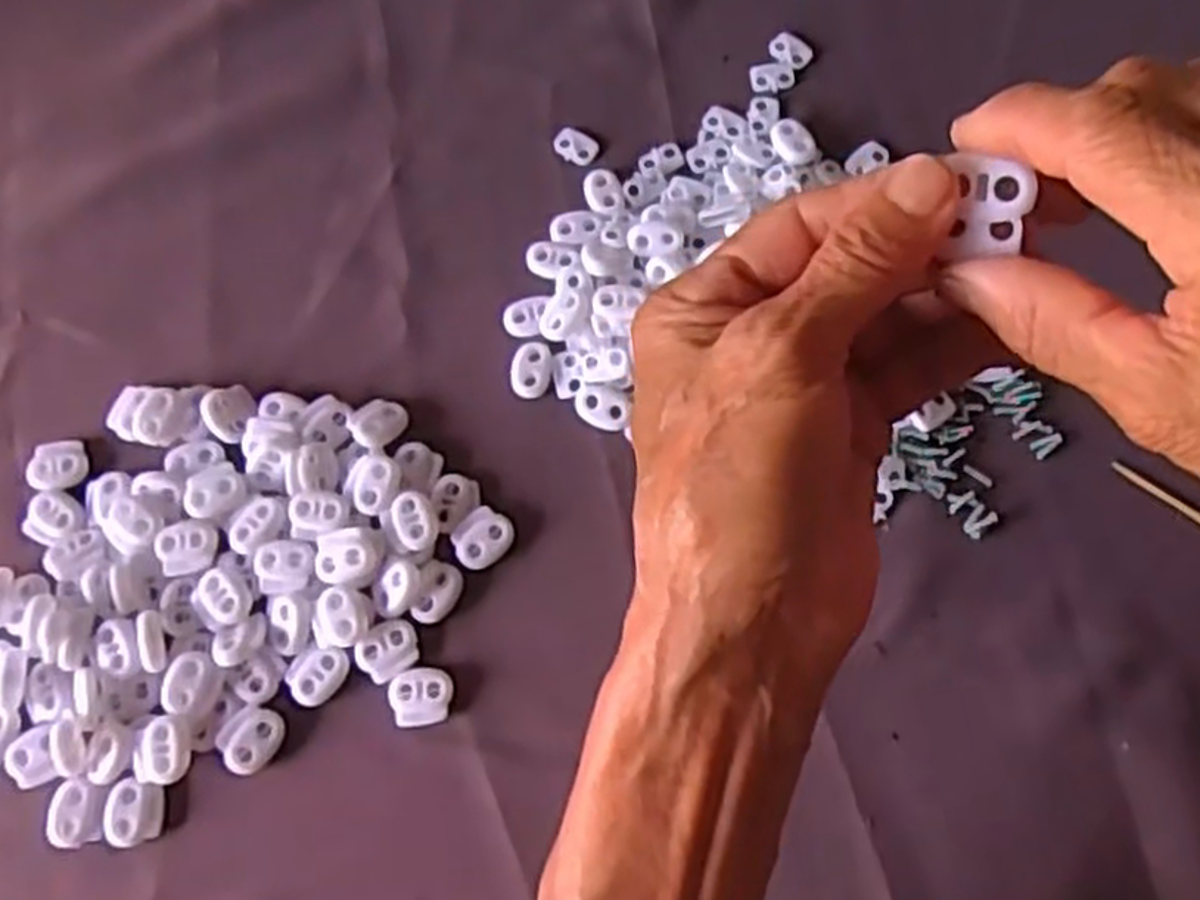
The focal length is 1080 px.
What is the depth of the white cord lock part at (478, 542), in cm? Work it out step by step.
Opposite edges: (457, 560), (507, 517)
Actual size ≈ 2.5 cm
Size in pixels = √((507 − 457)² + (560 − 517)²) = 66 px
Depth = focal length × actual size ÷ size in pixels = 1080 × 2.5 ÷ 66 = 40.9 cm
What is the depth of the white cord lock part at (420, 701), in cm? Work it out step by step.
Opposite edges: (387, 694), (453, 694)
Actual size ≈ 2.4 cm
Size in pixels = 453 − 387 = 66 px
Depth = focal length × actual size ÷ size in pixels = 1080 × 2.4 ÷ 66 = 39.3 cm
